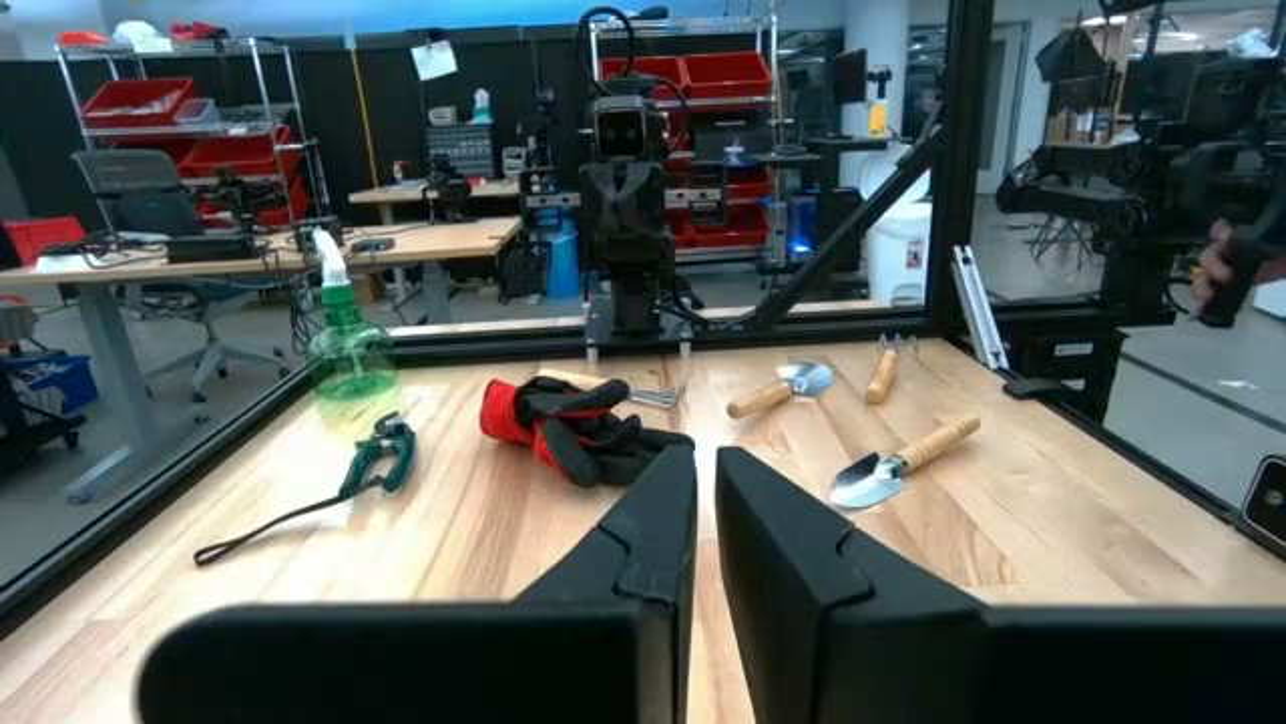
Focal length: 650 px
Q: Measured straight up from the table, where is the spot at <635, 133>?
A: 24.1 centimetres
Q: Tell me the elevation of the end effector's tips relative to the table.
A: 19.7 centimetres
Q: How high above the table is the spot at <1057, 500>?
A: 0.0 centimetres
